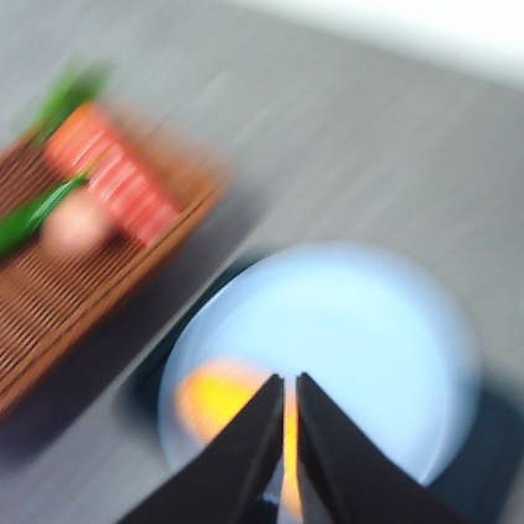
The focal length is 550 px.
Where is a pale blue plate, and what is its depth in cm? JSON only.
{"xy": [376, 332], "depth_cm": 42.9}
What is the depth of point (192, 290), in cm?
46.6
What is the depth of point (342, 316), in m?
0.44
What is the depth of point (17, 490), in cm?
36.9
